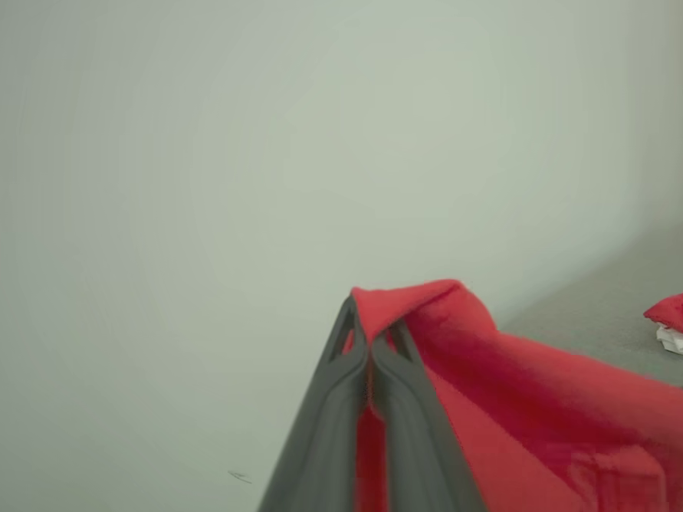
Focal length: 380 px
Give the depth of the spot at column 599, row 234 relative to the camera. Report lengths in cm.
105 cm.
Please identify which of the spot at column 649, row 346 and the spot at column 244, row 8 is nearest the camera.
The spot at column 649, row 346.
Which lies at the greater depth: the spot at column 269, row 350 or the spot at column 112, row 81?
The spot at column 269, row 350.
